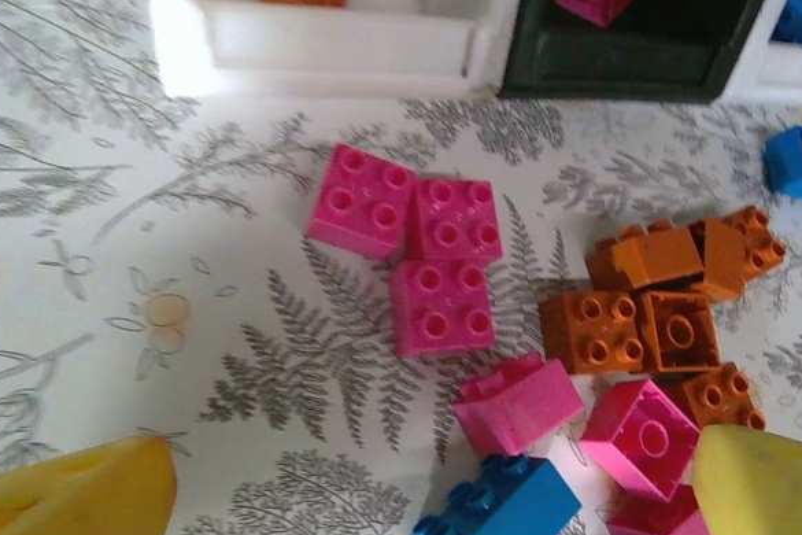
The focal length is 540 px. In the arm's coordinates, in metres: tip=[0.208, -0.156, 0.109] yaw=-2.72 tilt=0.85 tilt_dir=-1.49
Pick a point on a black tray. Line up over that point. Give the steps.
Black tray: pixel (624, 50)
Spot straight below the gripper: (330, 455)
Gap right in the picture ≈ 0.106 m
Gap up in the picture ≈ 0.158 m
Picture right, in the arm's axes = (cos(yaw), sin(yaw)) = (cos(-2.72), sin(-2.72)) = (-0.912, -0.409)
Picture up, in the arm's axes = (-sin(yaw), cos(yaw)) = (0.409, -0.912)
Move = gap right × picture right + gap up × picture up = 0.106 × (-0.912, -0.409) + 0.158 × (0.409, -0.912) = (-0.032, -0.187) m
Target = tip + move = (0.208, -0.156) + (-0.032, -0.187) = (0.176, -0.343) m
Distance to move = √((-0.032)² + (-0.187)²) = 0.190 m
Already lined up (within 0.02 m)? 0.190 ≥ 0.02, so no
